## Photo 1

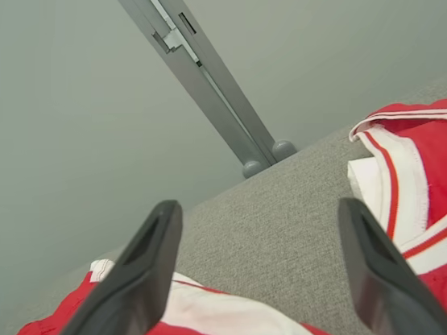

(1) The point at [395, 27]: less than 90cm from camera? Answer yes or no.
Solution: yes
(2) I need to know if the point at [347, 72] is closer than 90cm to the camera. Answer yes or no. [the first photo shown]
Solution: yes
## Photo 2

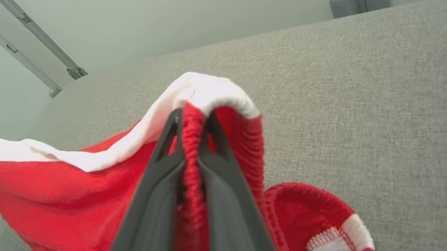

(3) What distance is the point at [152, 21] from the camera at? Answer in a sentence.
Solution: I'd estimate 74.5cm.
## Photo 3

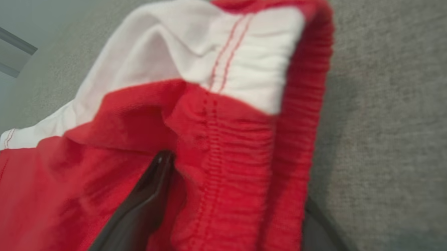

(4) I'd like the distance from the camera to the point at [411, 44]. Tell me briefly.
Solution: 8.3cm.
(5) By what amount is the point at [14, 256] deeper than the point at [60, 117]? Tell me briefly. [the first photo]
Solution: 15.1cm behind.
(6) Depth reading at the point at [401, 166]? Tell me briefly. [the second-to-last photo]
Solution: Somewhere near 20.8cm.
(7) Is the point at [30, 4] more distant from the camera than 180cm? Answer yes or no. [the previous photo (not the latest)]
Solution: no
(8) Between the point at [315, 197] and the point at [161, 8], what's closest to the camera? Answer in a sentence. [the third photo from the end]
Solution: I'd say the point at [315, 197].
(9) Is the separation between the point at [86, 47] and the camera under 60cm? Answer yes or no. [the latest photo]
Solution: yes
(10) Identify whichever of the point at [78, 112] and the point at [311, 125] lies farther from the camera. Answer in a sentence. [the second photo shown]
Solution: I'd go with the point at [78, 112].
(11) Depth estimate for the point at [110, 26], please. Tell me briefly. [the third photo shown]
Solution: Depth: 23.1cm.
